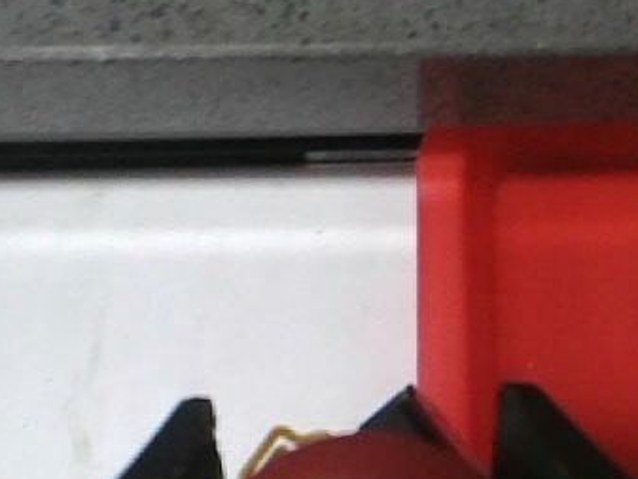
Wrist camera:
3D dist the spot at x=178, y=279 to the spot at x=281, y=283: 33 millimetres
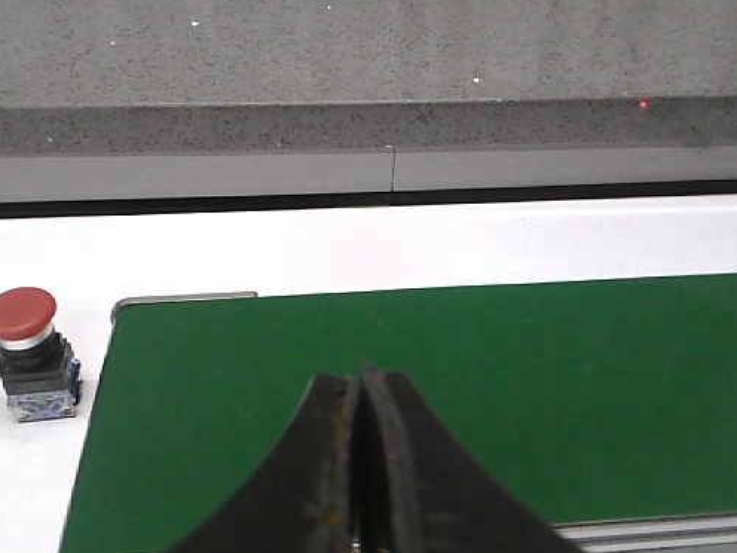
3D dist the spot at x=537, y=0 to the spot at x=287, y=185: 312 millimetres
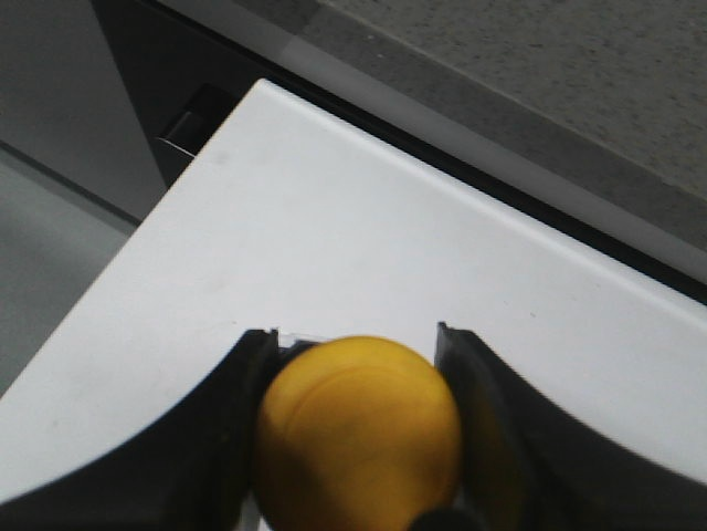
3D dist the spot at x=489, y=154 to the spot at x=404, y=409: 296 millimetres
